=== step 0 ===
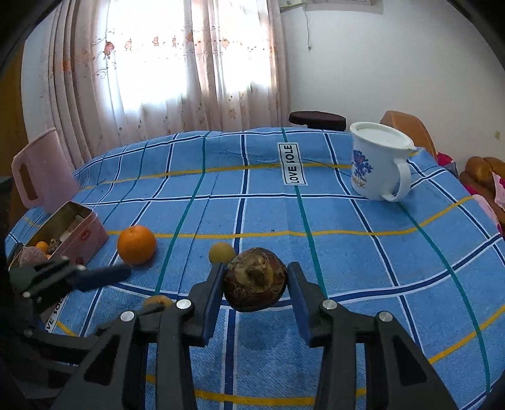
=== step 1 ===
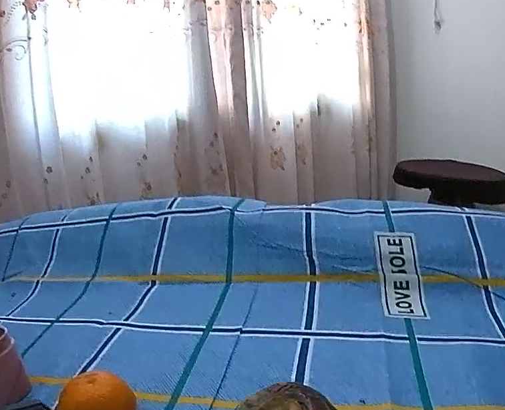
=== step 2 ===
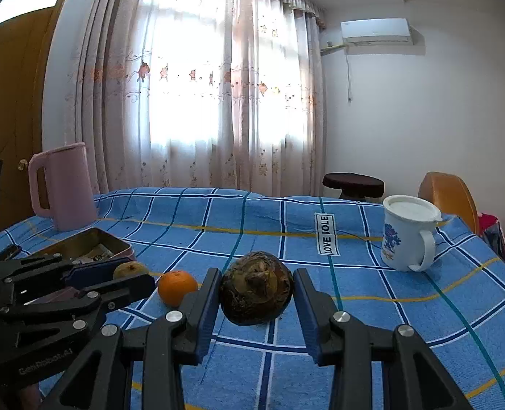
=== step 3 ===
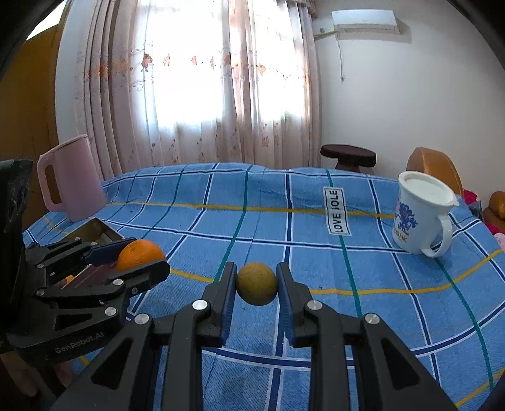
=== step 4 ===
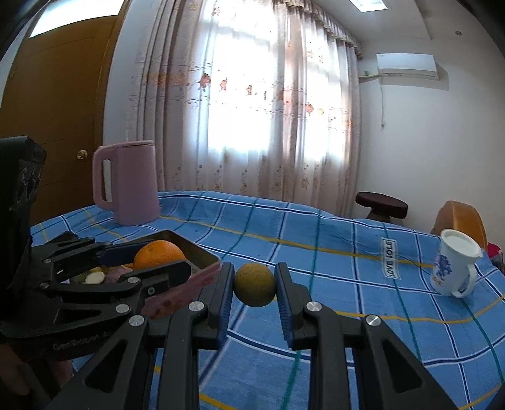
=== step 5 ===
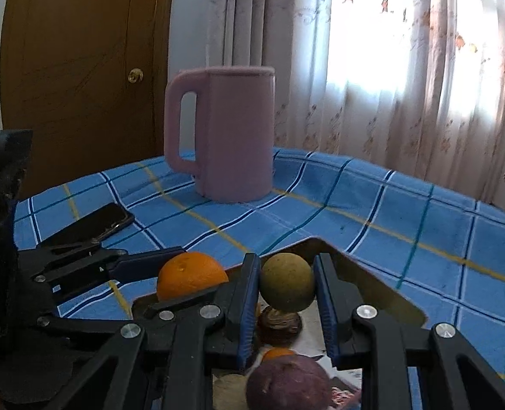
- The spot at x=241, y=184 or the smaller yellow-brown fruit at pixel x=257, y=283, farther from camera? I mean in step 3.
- the spot at x=241, y=184
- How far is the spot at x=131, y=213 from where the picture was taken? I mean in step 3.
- 36.4 cm
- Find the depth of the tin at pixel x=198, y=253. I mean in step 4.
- 28.3 cm
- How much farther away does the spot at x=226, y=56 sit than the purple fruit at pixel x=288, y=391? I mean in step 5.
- 73.4 cm
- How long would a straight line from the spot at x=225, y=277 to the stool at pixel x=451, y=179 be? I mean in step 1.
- 170.4 cm
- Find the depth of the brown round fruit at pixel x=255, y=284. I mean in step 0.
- 10.3 cm
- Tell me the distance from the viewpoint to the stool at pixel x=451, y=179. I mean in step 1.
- 177.5 cm
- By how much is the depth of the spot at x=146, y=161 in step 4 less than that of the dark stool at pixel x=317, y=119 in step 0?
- 119.9 cm
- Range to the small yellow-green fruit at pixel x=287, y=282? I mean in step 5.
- 10.5 cm
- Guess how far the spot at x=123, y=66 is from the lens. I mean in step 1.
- 127.8 cm
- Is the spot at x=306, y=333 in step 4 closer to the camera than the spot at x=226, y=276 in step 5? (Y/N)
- Y
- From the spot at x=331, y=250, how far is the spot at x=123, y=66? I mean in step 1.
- 116.6 cm
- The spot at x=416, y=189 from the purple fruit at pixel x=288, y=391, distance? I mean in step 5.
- 35.7 cm
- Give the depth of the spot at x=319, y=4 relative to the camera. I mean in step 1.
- 189.9 cm
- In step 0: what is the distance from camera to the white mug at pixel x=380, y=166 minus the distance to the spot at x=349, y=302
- 7.3 cm
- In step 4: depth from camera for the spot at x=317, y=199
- 195.6 cm
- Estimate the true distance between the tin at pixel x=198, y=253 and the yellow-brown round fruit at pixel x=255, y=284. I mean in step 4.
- 20.1 cm
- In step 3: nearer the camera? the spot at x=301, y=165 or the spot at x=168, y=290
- the spot at x=168, y=290
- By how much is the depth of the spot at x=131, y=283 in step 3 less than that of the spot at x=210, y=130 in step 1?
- 137.1 cm
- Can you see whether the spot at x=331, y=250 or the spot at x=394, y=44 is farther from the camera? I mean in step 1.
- the spot at x=394, y=44
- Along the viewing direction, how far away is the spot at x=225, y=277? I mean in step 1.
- 37.6 cm
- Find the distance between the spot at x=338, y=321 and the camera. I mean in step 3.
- 6.5 cm
